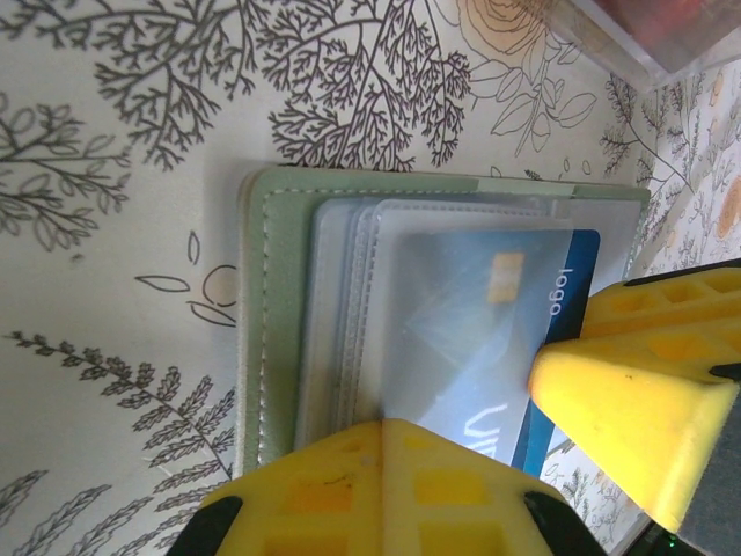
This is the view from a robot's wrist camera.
Prompt: Is the card holder at (269,313) left or right of the robot hand?
Response: left

Prompt: Depth reading at the floral cloth at (104,174)? I need it in millimeters.
Response: 59mm

Prompt: From the wrist camera's point of view, how high or low is the floral cloth at (104,174) relative to the gripper's aim? I need it in millimeters.
Response: 59mm up

Prompt: Say whether the floral cloth at (104,174) is left of the gripper. Reply YES or NO.
Response: YES

Prompt: Determine, in the wrist camera frame, whether the TCP must shift up or down to point straight at the card holder at (269,313).
Response: up

